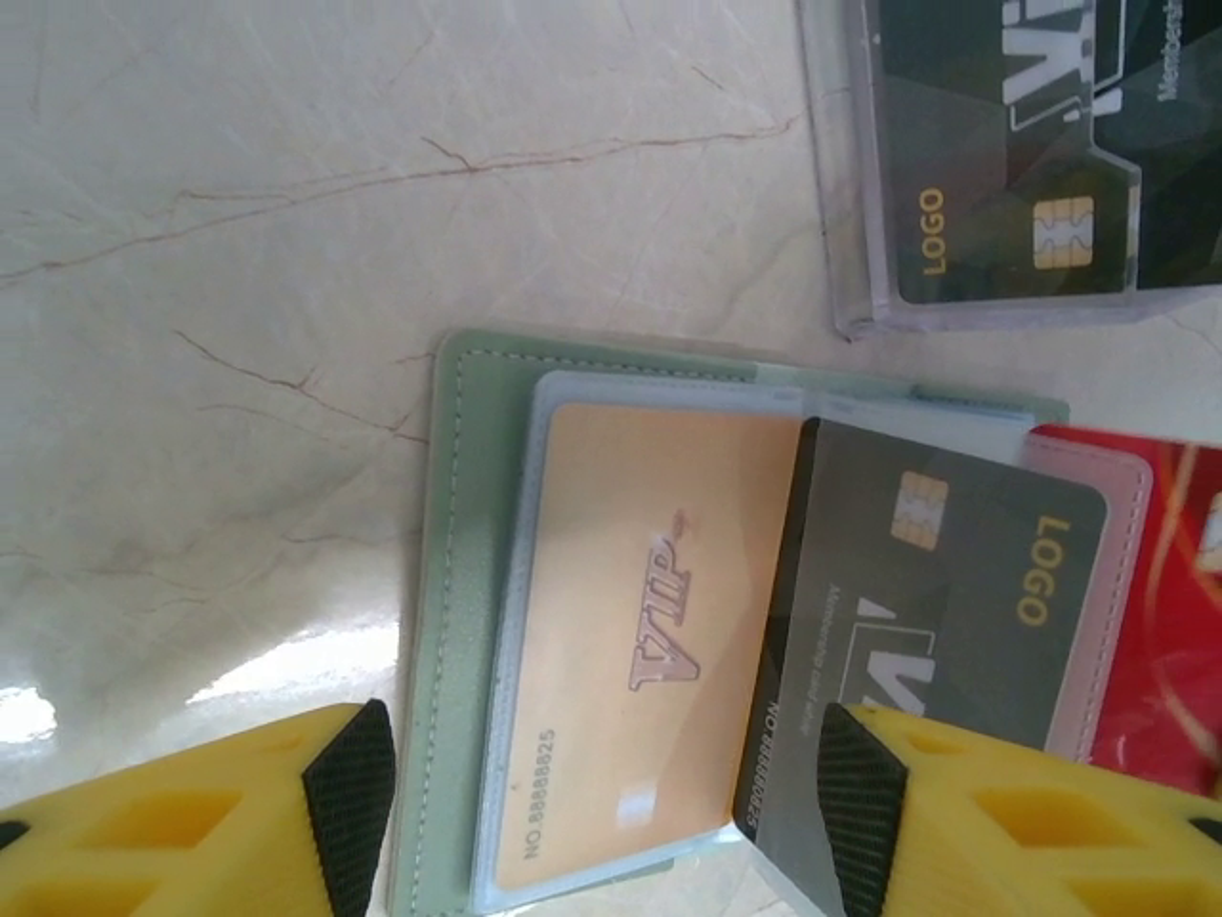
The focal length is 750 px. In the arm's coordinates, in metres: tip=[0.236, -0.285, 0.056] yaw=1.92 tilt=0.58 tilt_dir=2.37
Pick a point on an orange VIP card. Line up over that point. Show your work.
Orange VIP card: at (650, 669)
Where the gripper would land: (503, 646)
Offset right in the picture ≈ 0.026 m
Offset up in the picture ≈ -0.010 m
Picture right, in the arm's axes = (cos(yaw), sin(yaw)) = (cos(1.92), sin(1.92)) = (-0.342, 0.940)
Picture up, in the arm's axes = (-sin(yaw), cos(yaw)) = (-0.940, -0.342)
Move = offset right * picture right + offset up * picture up = 0.026 * (-0.342, 0.940) + (-0.010) * (-0.940, -0.342) = (0.001, 0.028) m
New position = tip + move = (0.236, -0.285) + (0.001, 0.028) = (0.237, -0.257) m
Length of the move = sqrt(0.001^2 + 0.028^2) = 0.028 m
Lined up before moving (within 0.02 m)? 0.028 >= 0.02, so no
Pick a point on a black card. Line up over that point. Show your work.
Black card: at (928, 612)
Where the gripper would land: (503, 646)
Offset right in the picture ≈ 0.059 m
Offset up in the picture ≈ 0.005 m
Picture right, in the arm's axes = (cos(yaw), sin(yaw)) = (cos(1.92), sin(1.92)) = (-0.342, 0.940)
Picture up, in the arm's axes = (-sin(yaw), cos(yaw)) = (-0.940, -0.342)
Move = offset right * picture right + offset up * picture up = 0.059 * (-0.342, 0.940) + 0.005 * (-0.940, -0.342) = (-0.025, 0.054) m
New position = tip + move = (0.236, -0.285) + (-0.025, 0.054) = (0.211, -0.231) m
Length of the move = sqrt((-0.025)^2 + 0.054^2) = 0.060 m
Lined up before moving (within 0.02 m)? 0.060 >= 0.02, so no
